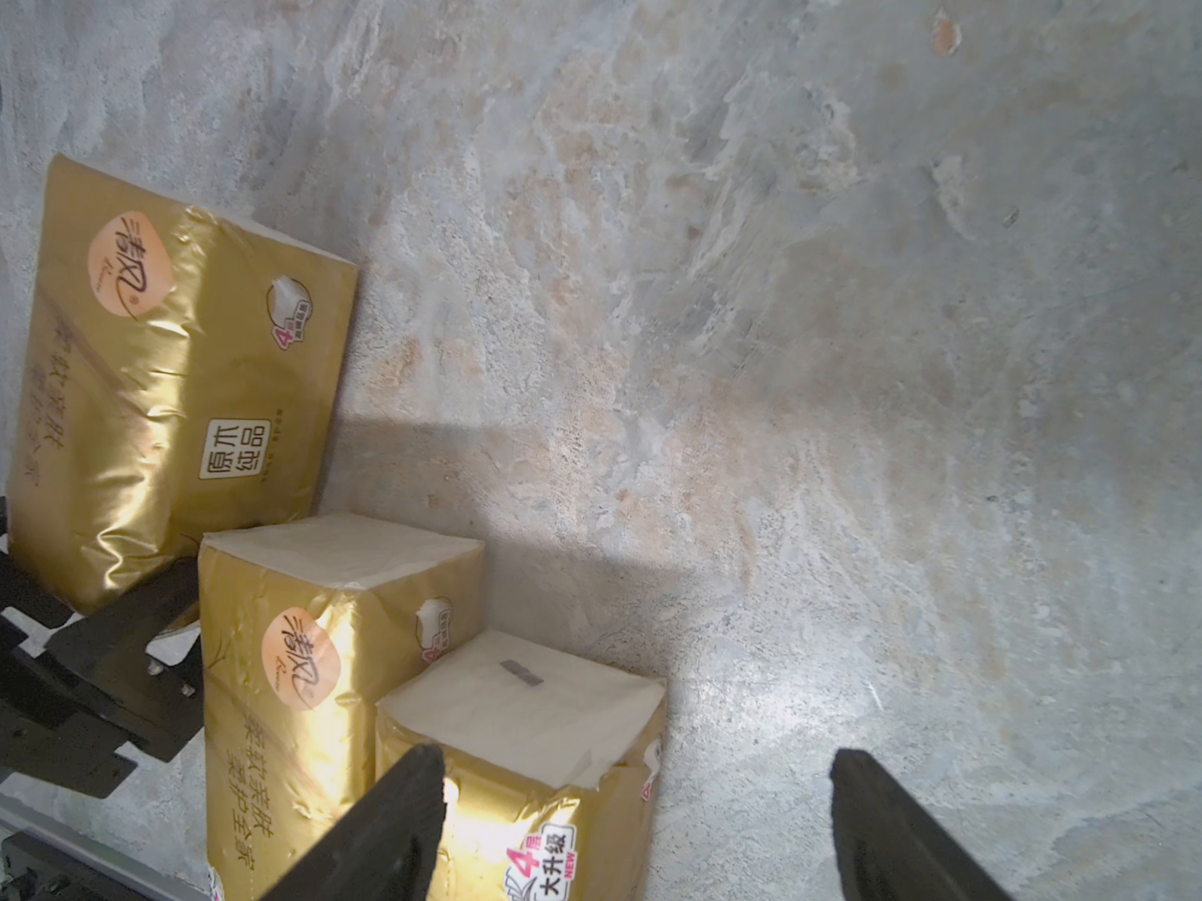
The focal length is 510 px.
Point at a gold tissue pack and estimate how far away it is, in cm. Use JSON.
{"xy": [190, 313], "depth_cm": 18.0}
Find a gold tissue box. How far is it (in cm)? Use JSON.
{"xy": [543, 725], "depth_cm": 16.8}
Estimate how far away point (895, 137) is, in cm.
15.8
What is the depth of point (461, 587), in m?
0.208
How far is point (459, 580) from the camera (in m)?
0.206
